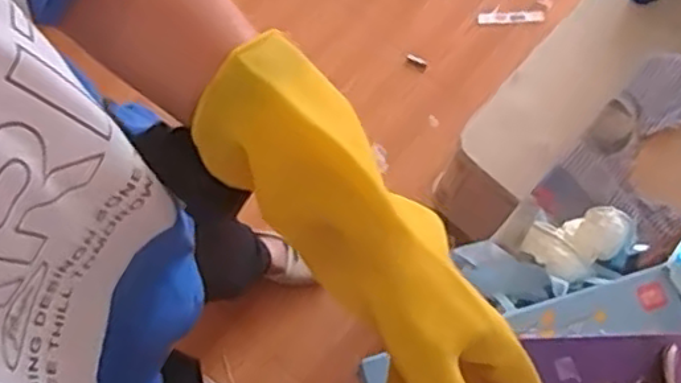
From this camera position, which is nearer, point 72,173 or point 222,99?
point 72,173

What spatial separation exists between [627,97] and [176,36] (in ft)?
1.499

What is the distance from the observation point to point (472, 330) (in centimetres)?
37.8

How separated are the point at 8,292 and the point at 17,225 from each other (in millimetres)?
40

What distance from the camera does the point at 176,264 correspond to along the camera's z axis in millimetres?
481

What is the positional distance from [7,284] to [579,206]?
18.89 inches

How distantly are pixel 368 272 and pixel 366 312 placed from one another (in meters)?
0.020

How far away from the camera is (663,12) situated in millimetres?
1131

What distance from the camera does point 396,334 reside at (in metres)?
0.370

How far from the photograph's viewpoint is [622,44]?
3.658 ft

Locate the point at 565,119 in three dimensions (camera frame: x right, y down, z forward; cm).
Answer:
(31.1, -9.7, 106.5)

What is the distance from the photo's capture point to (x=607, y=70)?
1.103 meters

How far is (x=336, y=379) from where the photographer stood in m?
1.348

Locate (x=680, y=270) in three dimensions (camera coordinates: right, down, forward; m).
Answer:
(0.254, 0.060, 0.570)

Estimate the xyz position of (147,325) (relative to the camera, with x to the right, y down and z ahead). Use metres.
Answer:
(-0.115, 0.080, 0.447)

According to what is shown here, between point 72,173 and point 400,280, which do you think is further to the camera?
point 400,280

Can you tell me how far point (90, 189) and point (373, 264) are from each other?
138 millimetres

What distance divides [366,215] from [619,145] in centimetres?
38.6

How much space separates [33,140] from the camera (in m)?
0.299

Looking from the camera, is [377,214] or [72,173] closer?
[72,173]

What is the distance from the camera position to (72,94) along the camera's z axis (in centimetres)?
31.4
